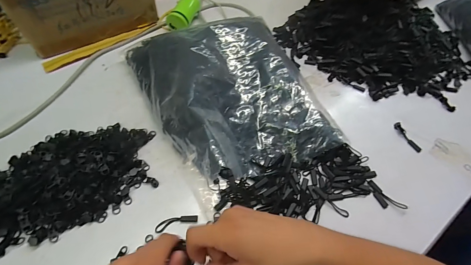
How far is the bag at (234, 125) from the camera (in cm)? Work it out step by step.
Edges: (174, 30), (256, 175)
Physical size ≈ 28.4 cm
Apparent size = √((256 - 174)² + (175 - 30)²) = 167 px
Focal length ≈ 250 px
Depth = focal length × physical size / apparent size = 250 × 28.4 / 167 = 42.5 cm
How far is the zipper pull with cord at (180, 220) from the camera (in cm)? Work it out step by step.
Edges: (154, 228), (197, 216)
Physical size ≈ 6.2 cm
Apparent size = √((197 - 154)² + (228 - 216)²) = 45 px
Depth = focal length × physical size / apparent size = 250 × 6.2 / 45 = 34.4 cm
